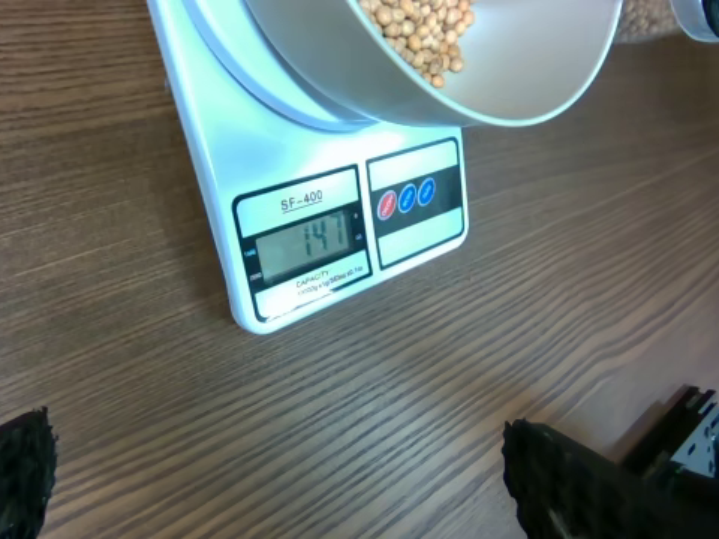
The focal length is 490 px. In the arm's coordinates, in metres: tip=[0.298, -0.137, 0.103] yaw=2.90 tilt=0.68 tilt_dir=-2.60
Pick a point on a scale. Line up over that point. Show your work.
Scale: at (336, 187)
Where the gripper would land: (144, 352)
Gap right in the image: about 0.078 m
Gap up in the image: about 0.071 m
Image right, in the arm's axes = (cos(yaw), sin(yaw)) = (cos(2.90), sin(2.90)) = (-0.971, 0.239)
Image up, in the arm's axes = (-sin(yaw), cos(yaw)) = (-0.239, -0.971)
Move = gap right * image right + gap up * image up = 0.078 * (-0.971, 0.239) + 0.071 * (-0.239, -0.971) = (-0.093, -0.050) m
Target = tip + move = (0.298, -0.137) + (-0.093, -0.050) = (0.205, -0.187) m
Length of the move = sqrt((-0.093)^2 + (-0.050)^2) = 0.106 m
Already lined up (within 0.02 m)? 0.106 >= 0.02, so no
